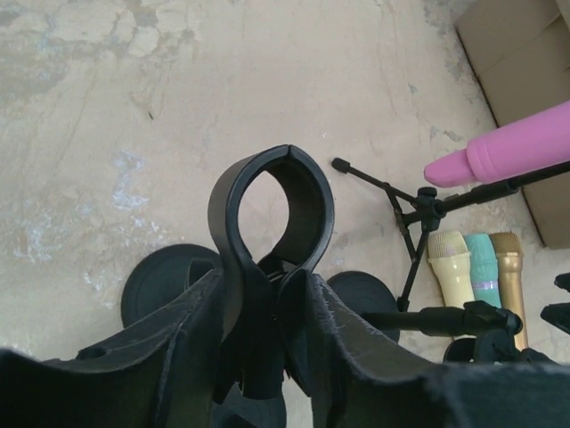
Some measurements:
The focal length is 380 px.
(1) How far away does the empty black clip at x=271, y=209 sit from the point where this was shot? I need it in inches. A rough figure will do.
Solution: about 16in
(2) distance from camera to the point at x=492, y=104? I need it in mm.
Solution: about 621mm
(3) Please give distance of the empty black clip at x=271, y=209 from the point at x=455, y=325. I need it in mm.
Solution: about 215mm
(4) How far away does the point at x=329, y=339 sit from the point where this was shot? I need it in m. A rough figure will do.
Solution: about 0.08m
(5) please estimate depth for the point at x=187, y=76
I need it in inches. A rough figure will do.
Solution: about 16in
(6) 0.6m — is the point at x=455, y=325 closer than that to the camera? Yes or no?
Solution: yes
